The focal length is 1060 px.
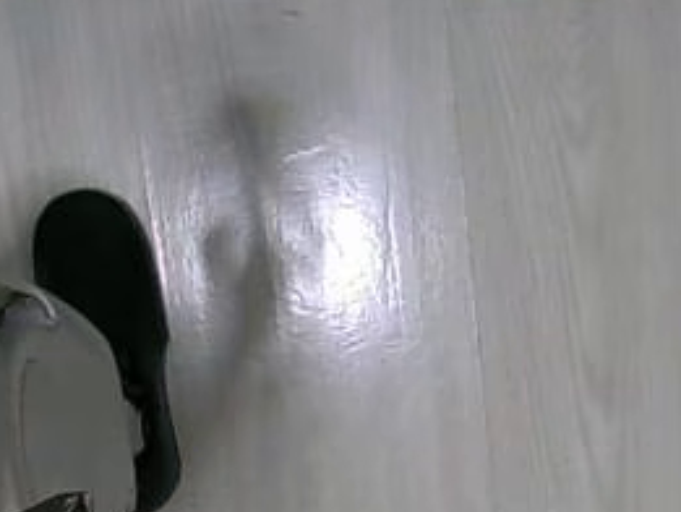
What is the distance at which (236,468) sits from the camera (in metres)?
0.634

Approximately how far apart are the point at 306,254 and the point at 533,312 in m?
0.145

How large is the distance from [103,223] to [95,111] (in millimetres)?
64

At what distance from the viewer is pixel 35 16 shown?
23.82 inches

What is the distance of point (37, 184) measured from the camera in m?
0.610

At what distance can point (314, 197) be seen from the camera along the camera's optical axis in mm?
630

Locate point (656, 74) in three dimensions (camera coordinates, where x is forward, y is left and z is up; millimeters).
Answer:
(650, -190, 107)

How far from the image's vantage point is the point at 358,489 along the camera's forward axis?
64.3 centimetres

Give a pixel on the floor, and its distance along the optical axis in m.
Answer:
(577, 301), 0.653 m

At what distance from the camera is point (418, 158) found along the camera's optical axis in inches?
25.02

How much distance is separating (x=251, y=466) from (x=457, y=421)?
0.131 m

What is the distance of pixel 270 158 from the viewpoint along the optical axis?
24.62 inches

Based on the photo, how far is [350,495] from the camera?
0.642 meters

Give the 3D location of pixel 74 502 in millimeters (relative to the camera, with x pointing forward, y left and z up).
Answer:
(106, 28, -26)

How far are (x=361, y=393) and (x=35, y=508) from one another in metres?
0.540
